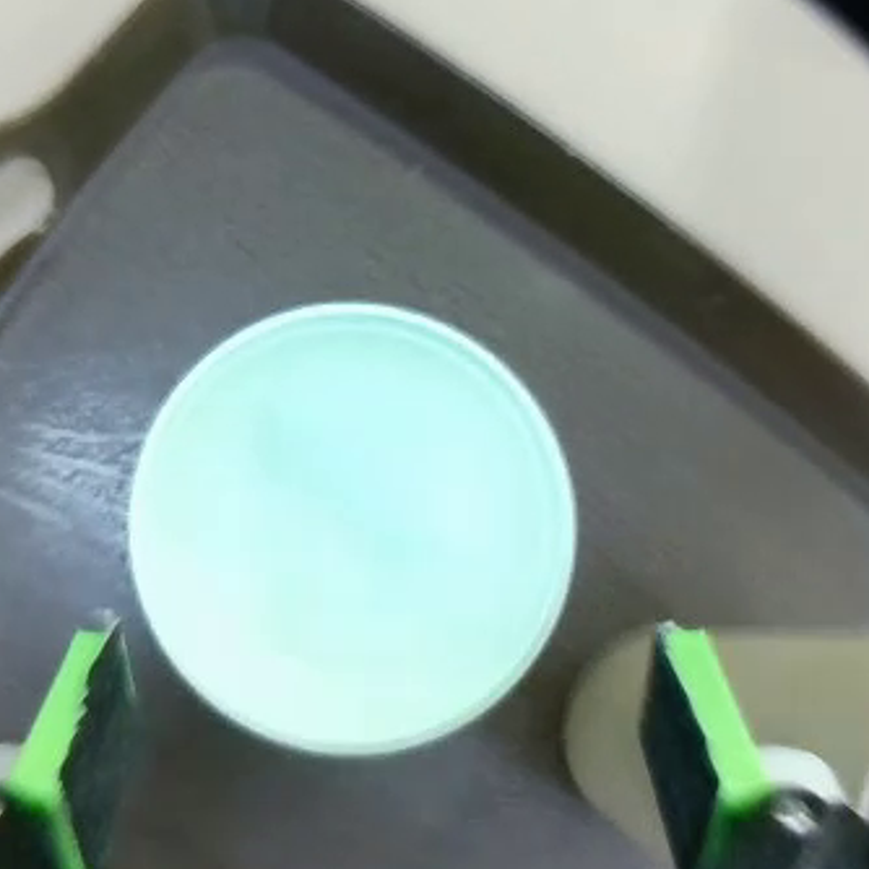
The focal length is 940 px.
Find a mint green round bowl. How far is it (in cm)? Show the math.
Position in the image: (355, 519)
Endpoints: (352, 305), (352, 753)
Size in the image = 753 − 305 = 448 px
Actual size ≈ 11.2 cm
Distance = focal length × actual size / size in the image = 940 × 11.2 / 448 = 23.5 cm
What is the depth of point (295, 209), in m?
0.30
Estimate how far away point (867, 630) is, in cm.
31.6
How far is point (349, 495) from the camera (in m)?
0.26
